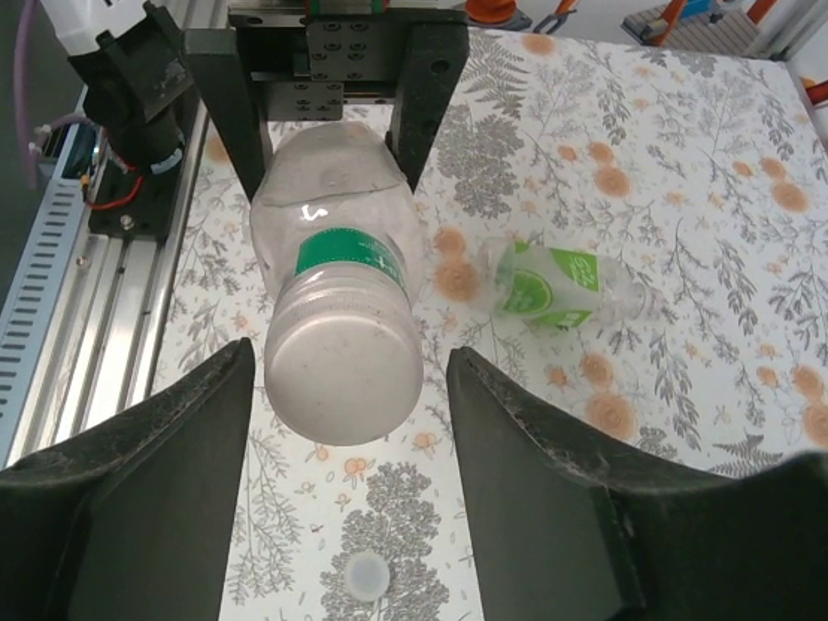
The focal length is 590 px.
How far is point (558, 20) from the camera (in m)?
0.790
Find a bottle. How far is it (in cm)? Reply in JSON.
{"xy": [333, 285], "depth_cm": 14.7}
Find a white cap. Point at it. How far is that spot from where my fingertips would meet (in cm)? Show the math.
Where the fingertips would meet: at (349, 358), depth ≈ 14.9 cm
White cap: at (364, 573), depth ≈ 41.5 cm
Ahead = object depth - fingertip depth = 41.5 - 14.9 = 26.6 cm
Right of the fingertips ≈ 0.8 cm
Down from the fingertips ≈ 18.7 cm
Total distance = √(ahead² + right² + down²) = √(26.6² + 0.8² + 18.7²) = 32.5 cm
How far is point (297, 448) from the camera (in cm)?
45.3
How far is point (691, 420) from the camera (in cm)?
49.8
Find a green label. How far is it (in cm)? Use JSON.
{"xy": [555, 285], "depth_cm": 48.2}
